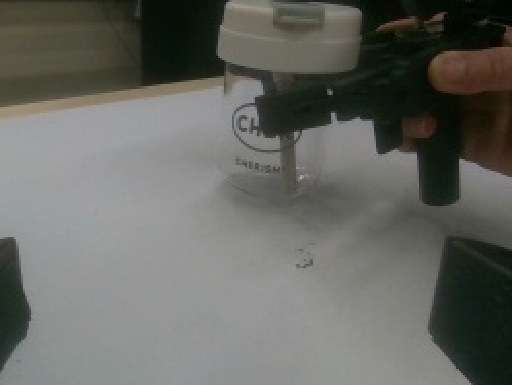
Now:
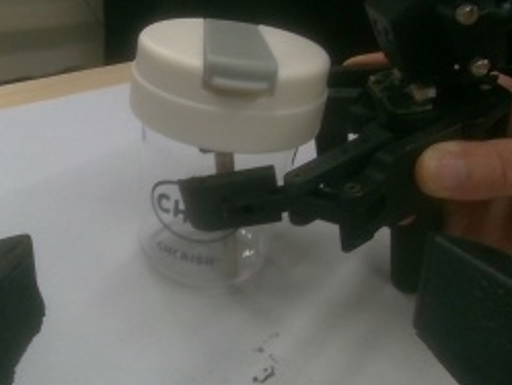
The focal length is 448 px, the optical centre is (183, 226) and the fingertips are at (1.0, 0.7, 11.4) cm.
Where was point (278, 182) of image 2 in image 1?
[328, 93]
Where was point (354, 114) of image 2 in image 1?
[384, 57]
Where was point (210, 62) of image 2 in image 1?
[278, 8]
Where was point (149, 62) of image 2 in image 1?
[234, 16]
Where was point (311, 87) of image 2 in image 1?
[349, 26]
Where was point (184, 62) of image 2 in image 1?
[260, 11]
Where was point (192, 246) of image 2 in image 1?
[263, 156]
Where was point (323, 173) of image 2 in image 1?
[361, 81]
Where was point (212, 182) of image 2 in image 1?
[281, 93]
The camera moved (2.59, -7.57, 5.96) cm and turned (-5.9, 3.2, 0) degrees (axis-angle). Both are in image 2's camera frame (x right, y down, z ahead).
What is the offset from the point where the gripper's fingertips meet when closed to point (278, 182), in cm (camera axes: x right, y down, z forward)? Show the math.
Same point in image 1: (328, 93)
Lens distortion: small
Corrected for the turn = (328, 93) rotated by (5.9, -3.2, 0) degrees = (306, 44)
Shift in y = 44 - 182 = -138 px
Pixels from centre = 44 - 226 = -182 px
Depth = (focal length · move down - pixels from centre · move ahead) / shift = (448 · (-7.57) - (-182) · 5.96) / (-138) = (-3391.36 - (-1084.72)) / (-138) = -2306.64 / (-138) = 16.7 cm
Right of the camera = (x - centre x) · depth / focal length = (278 - 183) · 16.7 / 448 = 3.5 cm
Down from the camera = (y - centre y) · depth / focal length = (182 - 226) · 16.7 / 448 = -1.6 cm
From the fingertips = (right, down, depth) - fingertips = (3.5, -1.6, 16.7) - (1.0, 0.7, 11.4) = (2.5, -2.3, 5.3) cm
Between the fingers? no
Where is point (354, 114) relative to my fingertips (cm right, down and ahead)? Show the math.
Same point in image 1: (384, 57)
Lens distortion: small
Corrected for the turn = (384, 57) rotated by (5.9, -3.2, 0) degrees = (363, 7)
Shift in y = 7 - 114 = -107 px
Pixels from centre = 7 - 226 = -219 px
Depth = (focal length · move down - pixels from centre · move ahead) / shift = (448 · (-7.57) - (-219) · 5.96) / (-107) = (-3391.36 - (-1305.24)) / (-107) = -2086.12 / (-107) = 19.5 cm
Right of the camera = (x - centre x) · depth / focal length = (354 - 183) · 19.5 / 448 = 7.4 cm
Down from the camera = (y - centre y) · depth / focal length = (114 - 226) · 19.5 / 448 = -4.9 cm
From the fingertips = (right, down, depth) - fingertips = (7.4, -4.9, 19.5) - (1.0, 0.7, 11.4) = (6.4, -5.6, 8.1) cm
Between the fingers? no
